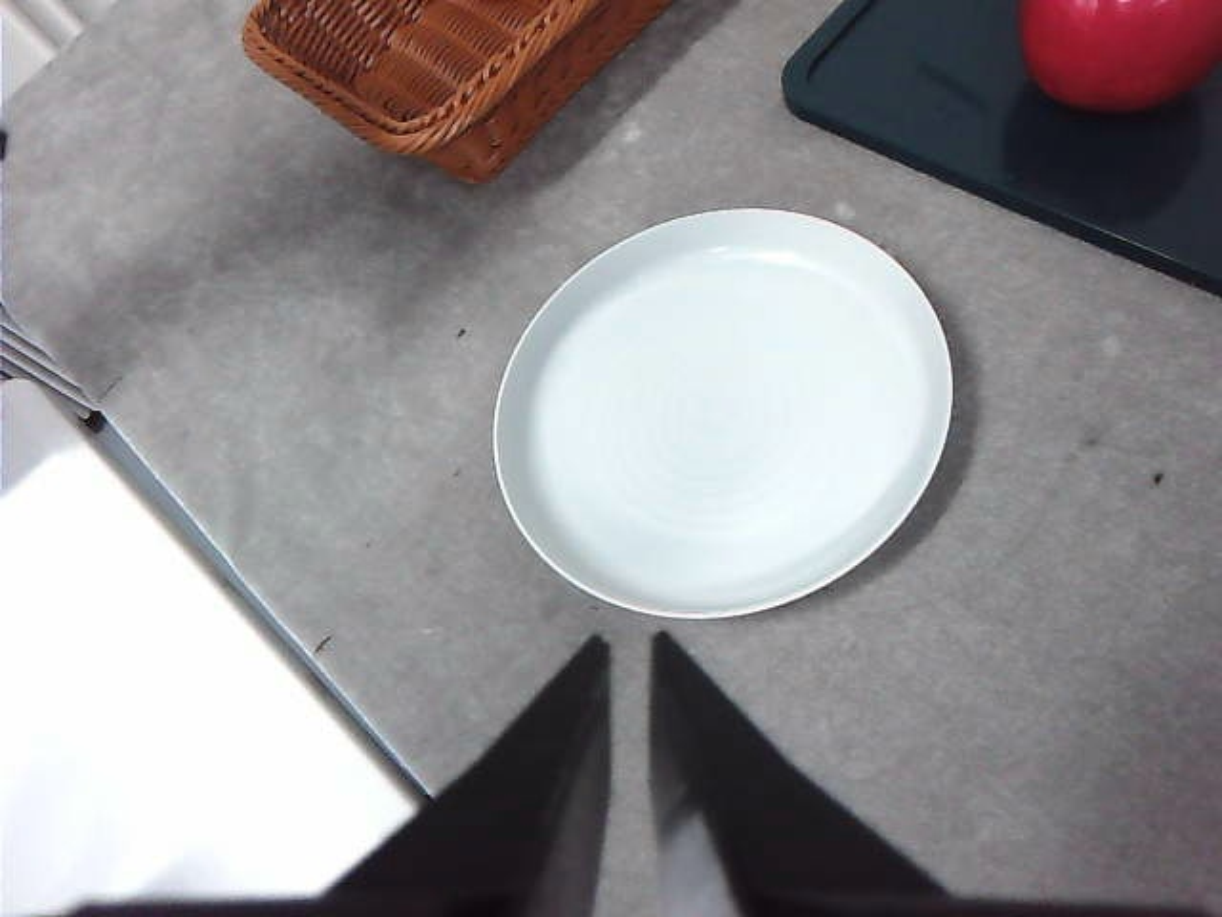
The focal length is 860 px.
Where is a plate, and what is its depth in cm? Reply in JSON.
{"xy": [722, 421], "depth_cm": 35.5}
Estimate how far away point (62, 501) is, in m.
0.446
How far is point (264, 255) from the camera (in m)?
0.487
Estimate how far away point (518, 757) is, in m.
0.087
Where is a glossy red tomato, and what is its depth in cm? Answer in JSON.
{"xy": [1104, 56], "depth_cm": 32.5}
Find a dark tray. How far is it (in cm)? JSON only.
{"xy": [923, 81], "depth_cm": 40.0}
